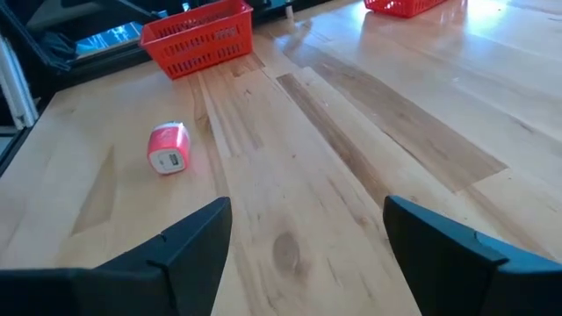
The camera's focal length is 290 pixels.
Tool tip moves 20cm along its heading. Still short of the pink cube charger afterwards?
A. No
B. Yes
A. No
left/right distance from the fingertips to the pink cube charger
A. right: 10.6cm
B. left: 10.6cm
B. left: 10.6cm
